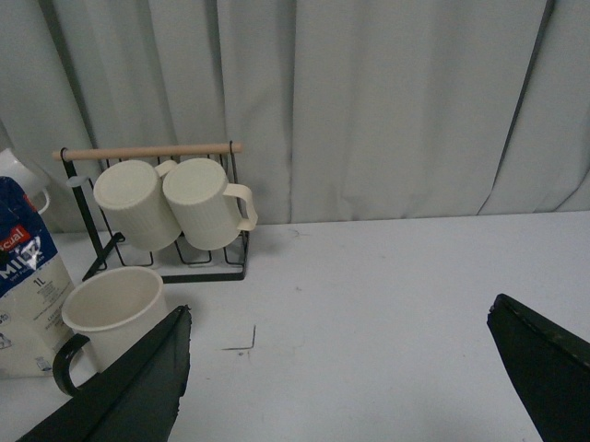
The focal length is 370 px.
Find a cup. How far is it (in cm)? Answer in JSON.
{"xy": [199, 193], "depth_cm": 42.1}
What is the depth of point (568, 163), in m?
0.585
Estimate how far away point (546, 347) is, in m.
0.078
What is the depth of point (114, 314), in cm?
40.8
